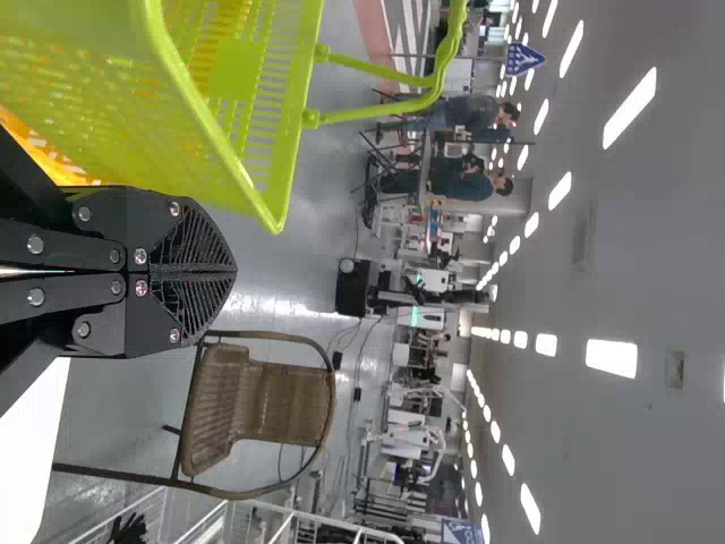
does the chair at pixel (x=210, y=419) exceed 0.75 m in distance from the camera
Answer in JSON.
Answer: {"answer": true}
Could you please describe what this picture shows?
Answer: It is a sideways view of a large indoor workspace with rows of ceiling lights, a yellow-green plastic basket and a brown woven chair near a black gripper, and people and equipment in the background.
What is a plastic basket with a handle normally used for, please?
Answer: Holding and carrying items.
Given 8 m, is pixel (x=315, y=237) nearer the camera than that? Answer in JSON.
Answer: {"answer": true}
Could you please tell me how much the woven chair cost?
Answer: Sorry, I can't tell its price from a photo.
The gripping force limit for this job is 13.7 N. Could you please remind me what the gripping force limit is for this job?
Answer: 13.7 N.
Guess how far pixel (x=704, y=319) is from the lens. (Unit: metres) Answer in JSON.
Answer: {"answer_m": 2.77}
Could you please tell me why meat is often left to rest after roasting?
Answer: So it keeps more of its juices when cut.
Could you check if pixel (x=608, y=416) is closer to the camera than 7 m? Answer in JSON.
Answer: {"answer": true}
